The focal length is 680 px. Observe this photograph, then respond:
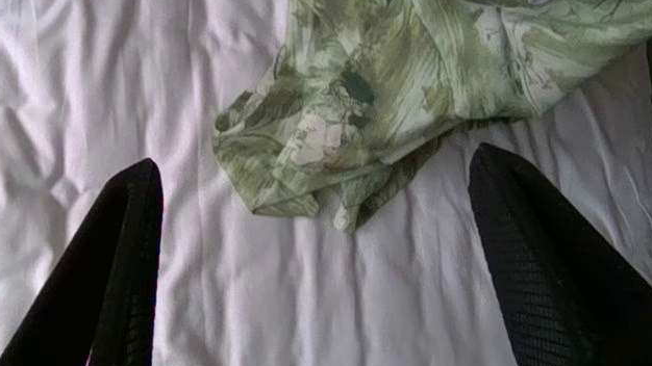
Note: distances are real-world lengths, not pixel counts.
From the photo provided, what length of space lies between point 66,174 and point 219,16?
7.48 inches

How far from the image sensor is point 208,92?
1.831 ft

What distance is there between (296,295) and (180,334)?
0.343 feet

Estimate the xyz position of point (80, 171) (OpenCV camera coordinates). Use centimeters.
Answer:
(-18.9, -0.9, 50.0)

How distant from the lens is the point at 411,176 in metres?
0.634

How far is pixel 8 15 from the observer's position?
1.609ft

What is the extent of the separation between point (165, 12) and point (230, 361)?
29.1 cm

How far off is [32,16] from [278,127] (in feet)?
0.679

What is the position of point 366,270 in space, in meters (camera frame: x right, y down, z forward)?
(0.033, 0.078, 0.602)

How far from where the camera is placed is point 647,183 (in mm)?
789

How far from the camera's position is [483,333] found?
653mm

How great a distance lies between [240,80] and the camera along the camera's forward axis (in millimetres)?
574

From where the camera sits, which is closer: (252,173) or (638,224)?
(252,173)

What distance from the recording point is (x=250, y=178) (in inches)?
20.88

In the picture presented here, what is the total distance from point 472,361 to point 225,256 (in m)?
0.263

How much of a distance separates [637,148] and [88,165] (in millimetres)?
601

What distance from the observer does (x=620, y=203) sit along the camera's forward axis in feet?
2.495

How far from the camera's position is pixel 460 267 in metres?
0.650

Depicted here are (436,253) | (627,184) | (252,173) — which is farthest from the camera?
(627,184)

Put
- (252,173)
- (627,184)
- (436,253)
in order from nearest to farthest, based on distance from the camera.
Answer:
1. (252,173)
2. (436,253)
3. (627,184)

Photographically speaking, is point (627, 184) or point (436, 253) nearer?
point (436, 253)

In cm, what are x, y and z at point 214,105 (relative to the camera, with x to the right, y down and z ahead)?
(-9.5, -6.5, 55.8)
